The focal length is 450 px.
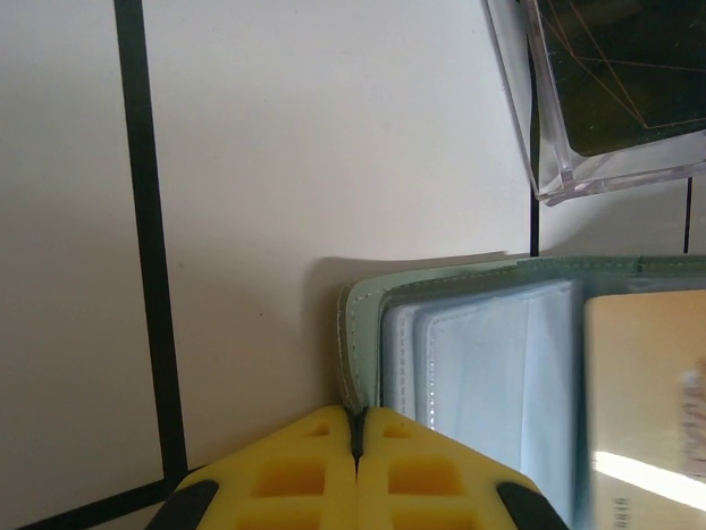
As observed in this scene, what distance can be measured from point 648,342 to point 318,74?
0.355 feet

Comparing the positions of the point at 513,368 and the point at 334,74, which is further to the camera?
the point at 513,368

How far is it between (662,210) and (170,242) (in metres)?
0.174

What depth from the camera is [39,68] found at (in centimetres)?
6.2

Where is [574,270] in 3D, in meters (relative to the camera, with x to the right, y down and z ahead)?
(0.066, 0.002, 0.133)

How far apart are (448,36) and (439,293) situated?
0.193 feet

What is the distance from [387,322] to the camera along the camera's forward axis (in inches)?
3.76

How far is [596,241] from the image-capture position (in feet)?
0.473

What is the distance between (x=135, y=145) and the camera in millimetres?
70

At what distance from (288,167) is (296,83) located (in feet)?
0.051

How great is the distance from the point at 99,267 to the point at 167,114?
0.027 metres

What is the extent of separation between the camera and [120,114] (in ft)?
0.224

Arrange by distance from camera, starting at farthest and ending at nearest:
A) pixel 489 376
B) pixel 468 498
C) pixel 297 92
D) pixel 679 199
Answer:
1. pixel 679 199
2. pixel 489 376
3. pixel 297 92
4. pixel 468 498

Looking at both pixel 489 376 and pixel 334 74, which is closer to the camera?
pixel 334 74

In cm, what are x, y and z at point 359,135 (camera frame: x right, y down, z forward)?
(0.1, -2.6, 9.2)

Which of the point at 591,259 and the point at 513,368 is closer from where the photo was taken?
the point at 513,368

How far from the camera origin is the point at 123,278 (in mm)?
70

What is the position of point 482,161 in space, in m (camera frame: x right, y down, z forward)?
(0.033, -0.026, 0.112)

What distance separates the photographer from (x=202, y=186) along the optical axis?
2.99 inches

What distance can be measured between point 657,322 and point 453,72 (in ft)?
0.277

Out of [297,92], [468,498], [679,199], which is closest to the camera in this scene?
[468,498]

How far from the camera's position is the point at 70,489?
69 millimetres

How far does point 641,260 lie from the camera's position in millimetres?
153
